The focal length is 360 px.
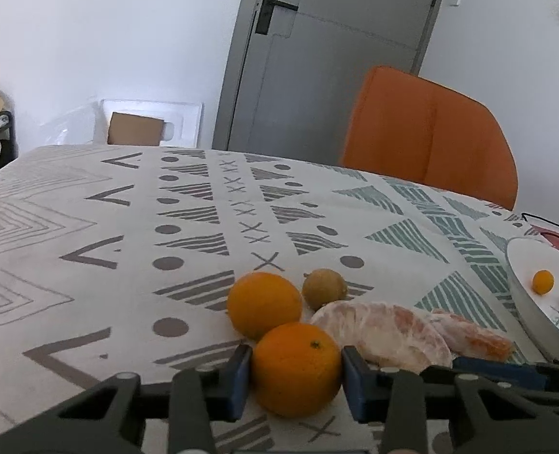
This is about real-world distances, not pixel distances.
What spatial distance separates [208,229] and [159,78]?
4.599 ft

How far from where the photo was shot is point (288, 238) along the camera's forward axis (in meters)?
0.263

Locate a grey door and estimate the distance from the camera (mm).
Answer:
[327, 43], 1449 mm

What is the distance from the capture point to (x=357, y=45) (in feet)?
4.820

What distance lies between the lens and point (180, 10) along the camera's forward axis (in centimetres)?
127.5

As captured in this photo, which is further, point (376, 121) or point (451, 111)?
point (451, 111)

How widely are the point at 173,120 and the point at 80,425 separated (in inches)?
62.19

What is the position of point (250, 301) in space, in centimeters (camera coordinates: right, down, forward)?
(-1.4, 3.5, 16.9)

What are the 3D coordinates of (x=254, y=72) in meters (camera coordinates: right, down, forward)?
(-0.113, -0.678, 1.467)

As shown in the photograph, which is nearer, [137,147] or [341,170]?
[137,147]

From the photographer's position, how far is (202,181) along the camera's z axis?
33.3 cm

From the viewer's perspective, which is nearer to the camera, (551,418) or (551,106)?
(551,418)

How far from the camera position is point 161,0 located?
1.234 m

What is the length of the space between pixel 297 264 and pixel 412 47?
5.507 ft

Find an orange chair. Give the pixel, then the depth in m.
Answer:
(428, 140), 0.740 m

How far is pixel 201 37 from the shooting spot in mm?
1355

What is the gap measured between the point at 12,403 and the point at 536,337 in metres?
0.329

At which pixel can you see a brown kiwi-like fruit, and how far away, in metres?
[324, 288], 0.203 metres

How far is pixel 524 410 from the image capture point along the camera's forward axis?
63 mm

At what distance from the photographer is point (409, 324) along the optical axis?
190 millimetres
